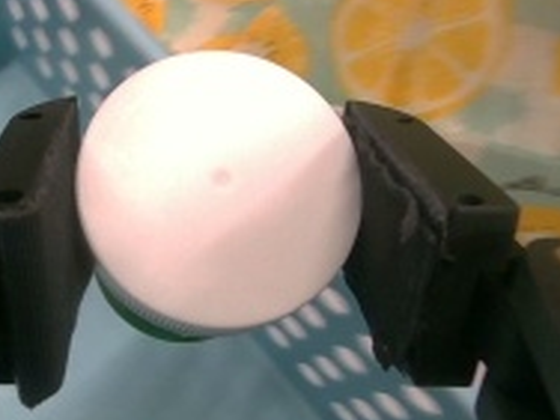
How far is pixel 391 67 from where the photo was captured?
210mm

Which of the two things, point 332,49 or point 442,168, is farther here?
point 332,49

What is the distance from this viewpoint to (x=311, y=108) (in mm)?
88

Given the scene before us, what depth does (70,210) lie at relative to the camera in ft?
0.27

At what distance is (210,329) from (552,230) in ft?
0.47

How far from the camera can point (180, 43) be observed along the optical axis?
0.807 ft

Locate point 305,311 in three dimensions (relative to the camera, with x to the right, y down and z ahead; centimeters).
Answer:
(0.6, 2.7, 17.4)

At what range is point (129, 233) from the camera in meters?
0.08

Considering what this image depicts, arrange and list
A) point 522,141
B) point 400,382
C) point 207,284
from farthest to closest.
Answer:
point 522,141 → point 400,382 → point 207,284

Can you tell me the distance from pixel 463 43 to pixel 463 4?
0.01 metres

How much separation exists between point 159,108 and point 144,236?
0.68 inches

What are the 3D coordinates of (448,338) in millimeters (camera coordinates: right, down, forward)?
(20, 16, 84)

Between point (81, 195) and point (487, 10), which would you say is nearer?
point (81, 195)

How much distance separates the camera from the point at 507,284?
80 mm

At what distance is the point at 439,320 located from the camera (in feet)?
0.27

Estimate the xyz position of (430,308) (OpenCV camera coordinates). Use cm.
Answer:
(1.7, 1.2, 8.1)

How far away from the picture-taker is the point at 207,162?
79mm

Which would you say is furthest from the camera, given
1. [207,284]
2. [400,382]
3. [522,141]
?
[522,141]

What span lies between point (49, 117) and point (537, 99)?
14.9 cm

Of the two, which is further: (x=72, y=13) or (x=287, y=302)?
(x=72, y=13)

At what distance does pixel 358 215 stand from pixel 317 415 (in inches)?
5.44

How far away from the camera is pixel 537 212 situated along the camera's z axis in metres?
0.20

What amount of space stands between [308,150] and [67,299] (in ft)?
0.12
